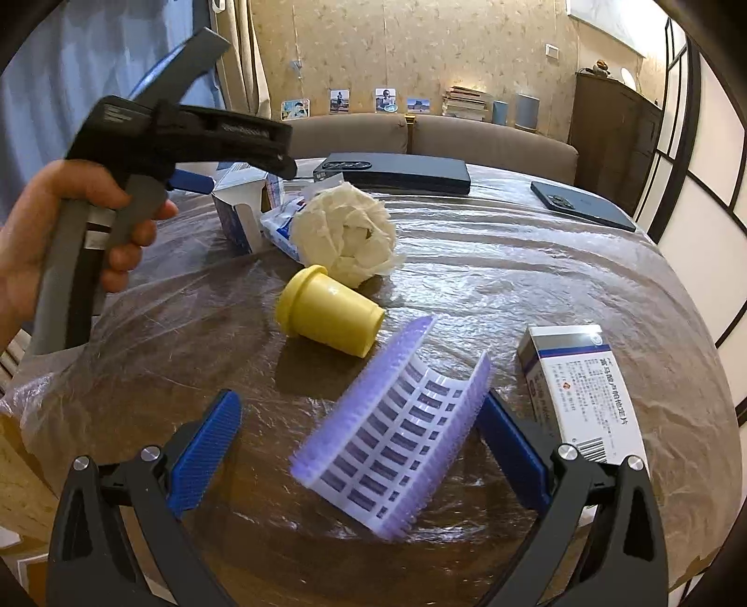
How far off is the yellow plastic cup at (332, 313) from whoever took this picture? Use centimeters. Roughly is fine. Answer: ~12 centimeters
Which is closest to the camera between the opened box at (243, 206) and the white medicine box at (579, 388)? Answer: The white medicine box
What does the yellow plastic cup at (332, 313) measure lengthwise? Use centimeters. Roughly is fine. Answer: ~5 centimeters
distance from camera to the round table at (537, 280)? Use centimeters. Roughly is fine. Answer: ~16 centimeters
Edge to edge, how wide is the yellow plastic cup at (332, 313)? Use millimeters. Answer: ~28 millimeters
